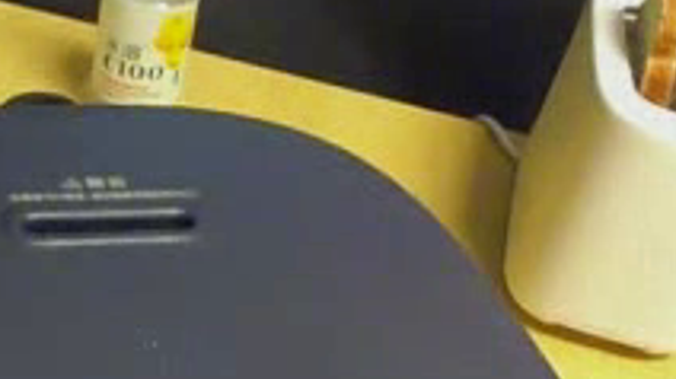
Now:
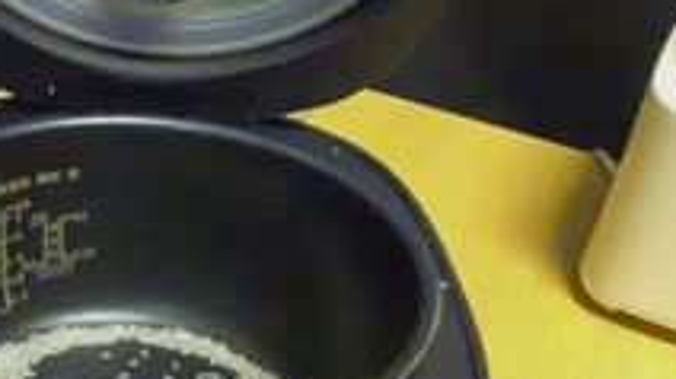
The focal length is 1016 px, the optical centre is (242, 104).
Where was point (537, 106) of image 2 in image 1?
[412, 68]
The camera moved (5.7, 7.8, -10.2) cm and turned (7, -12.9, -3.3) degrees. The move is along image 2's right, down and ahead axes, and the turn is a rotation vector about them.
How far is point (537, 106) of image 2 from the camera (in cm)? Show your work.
Same point in image 1: (412, 68)
Lens distortion: too large to triangulate
Depth by eye ≈ 87.5 cm
